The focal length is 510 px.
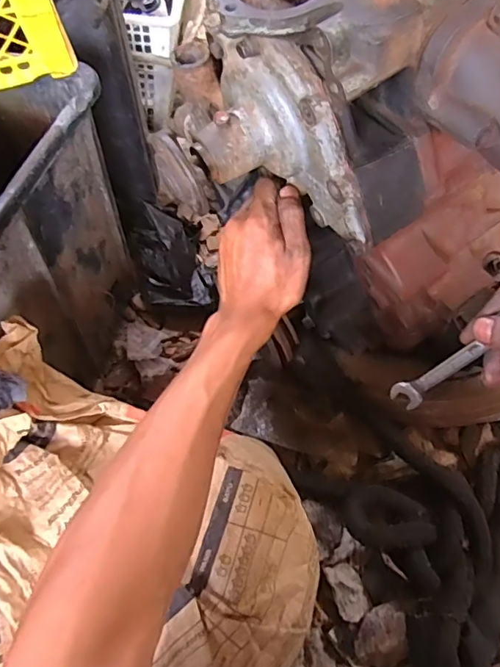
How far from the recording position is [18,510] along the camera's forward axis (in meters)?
0.46

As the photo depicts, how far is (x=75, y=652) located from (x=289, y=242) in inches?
11.06

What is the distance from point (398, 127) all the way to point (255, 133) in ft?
0.34

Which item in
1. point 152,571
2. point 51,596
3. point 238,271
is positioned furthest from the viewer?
point 238,271

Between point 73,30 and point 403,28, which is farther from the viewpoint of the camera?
point 73,30

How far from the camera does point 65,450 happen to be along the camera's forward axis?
1.586 ft

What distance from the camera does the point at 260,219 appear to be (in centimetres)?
39.2

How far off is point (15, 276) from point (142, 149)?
0.36 meters

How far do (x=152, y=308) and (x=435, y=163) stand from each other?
1.807 feet

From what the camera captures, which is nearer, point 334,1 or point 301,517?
point 334,1

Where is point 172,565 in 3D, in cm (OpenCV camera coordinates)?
(-4.3, 12.8, 30.1)

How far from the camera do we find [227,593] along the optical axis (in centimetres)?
40.5

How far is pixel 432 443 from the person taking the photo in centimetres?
67.0

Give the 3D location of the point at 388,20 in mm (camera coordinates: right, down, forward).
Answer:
(79, -178, 275)

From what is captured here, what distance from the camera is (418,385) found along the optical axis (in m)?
0.38

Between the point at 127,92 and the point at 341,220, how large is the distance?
1.594 feet

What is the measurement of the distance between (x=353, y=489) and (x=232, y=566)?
0.857ft

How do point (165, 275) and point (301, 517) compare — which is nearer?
point (301, 517)

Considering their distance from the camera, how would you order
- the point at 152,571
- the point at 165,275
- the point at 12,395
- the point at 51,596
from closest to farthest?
the point at 51,596, the point at 152,571, the point at 12,395, the point at 165,275

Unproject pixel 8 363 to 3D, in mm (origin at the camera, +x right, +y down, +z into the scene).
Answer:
(-207, 24, 457)

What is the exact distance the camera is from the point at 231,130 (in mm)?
358

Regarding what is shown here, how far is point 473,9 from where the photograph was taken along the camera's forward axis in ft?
0.94

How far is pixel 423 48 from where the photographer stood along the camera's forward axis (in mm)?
299
